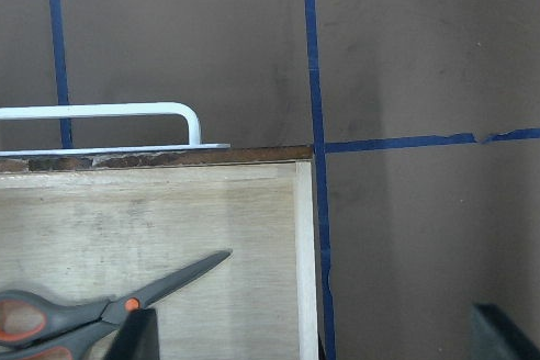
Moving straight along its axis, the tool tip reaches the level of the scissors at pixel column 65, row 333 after 20.9 cm.
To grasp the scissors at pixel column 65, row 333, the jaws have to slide left.
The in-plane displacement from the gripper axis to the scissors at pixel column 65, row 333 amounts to 16.6 cm to the left and 11.3 cm down.
